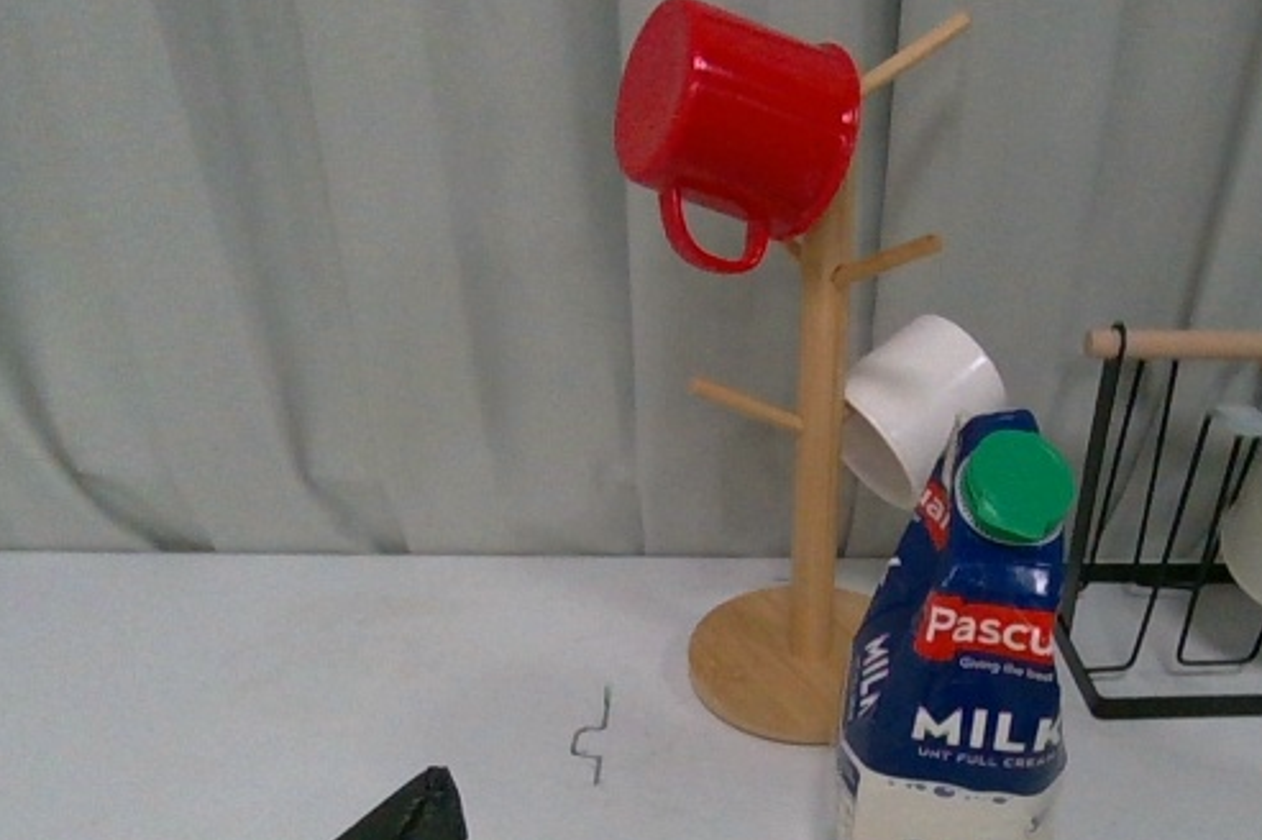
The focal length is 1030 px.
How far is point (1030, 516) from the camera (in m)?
0.269
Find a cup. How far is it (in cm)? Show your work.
Pixel: (735, 113)
Edge pixels: (690, 261), (764, 30)
Size in the image = √((764 − 690)² + (261 − 30)²) = 243 px
Real size ≈ 8.3 cm
Distance = focal length × real size ÷ size in the image = 1030 × 8.3 ÷ 243 = 35.2 cm
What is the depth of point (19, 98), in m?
0.457
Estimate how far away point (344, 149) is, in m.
0.467
